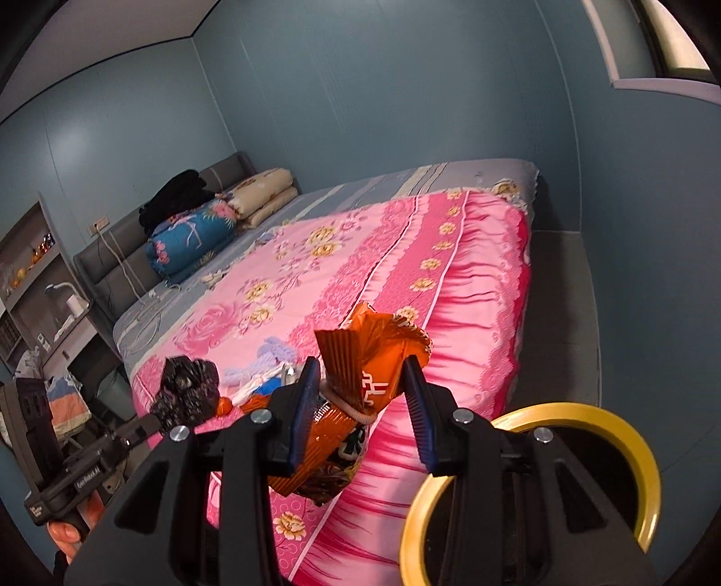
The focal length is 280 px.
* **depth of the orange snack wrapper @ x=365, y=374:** 119 millimeters.
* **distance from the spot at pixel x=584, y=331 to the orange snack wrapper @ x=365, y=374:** 1104 millimeters.
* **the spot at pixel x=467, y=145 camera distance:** 1355 millimeters.
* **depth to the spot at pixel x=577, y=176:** 1083 millimeters.
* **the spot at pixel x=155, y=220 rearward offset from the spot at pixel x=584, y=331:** 574 millimeters.
